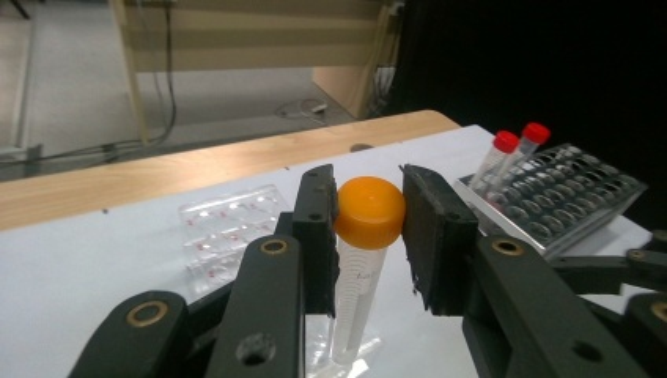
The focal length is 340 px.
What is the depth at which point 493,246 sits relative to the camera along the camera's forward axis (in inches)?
2.82

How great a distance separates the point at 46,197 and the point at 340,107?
1.943 meters

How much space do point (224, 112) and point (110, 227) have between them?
1691 mm

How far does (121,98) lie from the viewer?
6.014 feet

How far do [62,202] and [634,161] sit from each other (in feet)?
3.902

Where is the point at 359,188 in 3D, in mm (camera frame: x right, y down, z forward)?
(9, 0, 111)

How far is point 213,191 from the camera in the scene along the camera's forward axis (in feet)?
1.234

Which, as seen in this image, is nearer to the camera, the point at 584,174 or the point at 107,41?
the point at 584,174

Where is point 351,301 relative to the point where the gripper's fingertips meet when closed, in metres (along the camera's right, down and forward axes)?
(-0.003, 0.041, 0.017)

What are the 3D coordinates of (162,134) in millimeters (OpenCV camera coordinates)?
(-806, -257, 1609)

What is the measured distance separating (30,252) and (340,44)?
1641mm

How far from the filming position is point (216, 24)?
1359mm

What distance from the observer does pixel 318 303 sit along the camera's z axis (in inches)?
3.19

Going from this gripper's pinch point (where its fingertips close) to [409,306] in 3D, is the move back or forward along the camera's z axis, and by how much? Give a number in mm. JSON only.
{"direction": "forward", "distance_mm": 196}

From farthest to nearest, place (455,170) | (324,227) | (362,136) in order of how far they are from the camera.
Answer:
1. (362,136)
2. (455,170)
3. (324,227)

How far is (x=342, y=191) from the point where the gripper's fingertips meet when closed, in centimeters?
0.7

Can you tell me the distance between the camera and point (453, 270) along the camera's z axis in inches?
3.13

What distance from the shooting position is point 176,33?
1.306 meters

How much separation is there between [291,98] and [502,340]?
87.52 inches

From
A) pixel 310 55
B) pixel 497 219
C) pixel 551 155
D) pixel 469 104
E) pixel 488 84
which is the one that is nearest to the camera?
pixel 497 219

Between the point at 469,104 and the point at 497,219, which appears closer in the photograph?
the point at 497,219

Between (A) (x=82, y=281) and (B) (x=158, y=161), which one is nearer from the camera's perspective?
(A) (x=82, y=281)

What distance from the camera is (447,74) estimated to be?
1368 mm

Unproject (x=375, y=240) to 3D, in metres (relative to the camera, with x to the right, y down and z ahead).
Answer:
(0.012, 0.015, 0.099)

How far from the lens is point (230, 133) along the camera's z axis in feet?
5.719

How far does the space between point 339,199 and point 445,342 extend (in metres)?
0.239

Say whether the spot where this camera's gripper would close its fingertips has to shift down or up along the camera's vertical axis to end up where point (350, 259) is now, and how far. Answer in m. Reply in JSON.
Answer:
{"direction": "down", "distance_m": 0.020}
